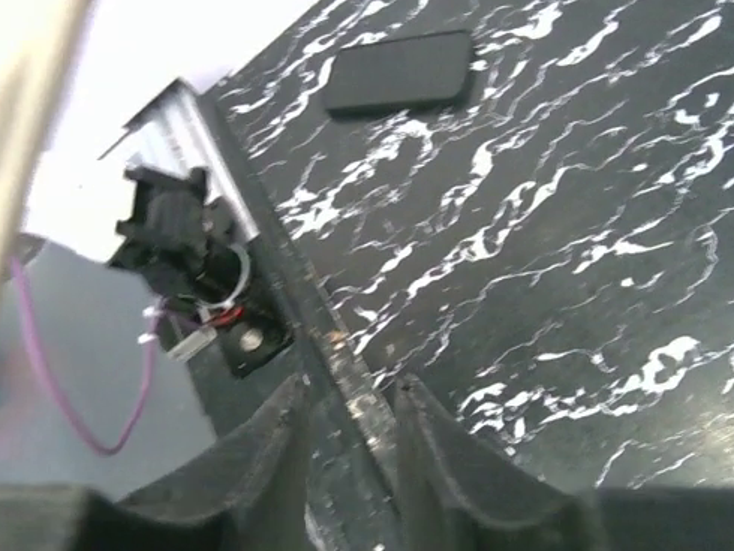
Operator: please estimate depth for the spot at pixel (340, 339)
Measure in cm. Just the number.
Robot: 49.9
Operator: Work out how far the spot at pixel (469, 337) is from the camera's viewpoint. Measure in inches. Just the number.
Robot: 17.5
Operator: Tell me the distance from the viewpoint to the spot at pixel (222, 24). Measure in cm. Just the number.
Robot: 70.6
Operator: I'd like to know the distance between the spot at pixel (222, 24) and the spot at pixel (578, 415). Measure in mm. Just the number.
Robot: 592
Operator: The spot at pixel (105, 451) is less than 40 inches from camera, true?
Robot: Yes
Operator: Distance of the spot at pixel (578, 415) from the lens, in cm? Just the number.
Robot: 38.8
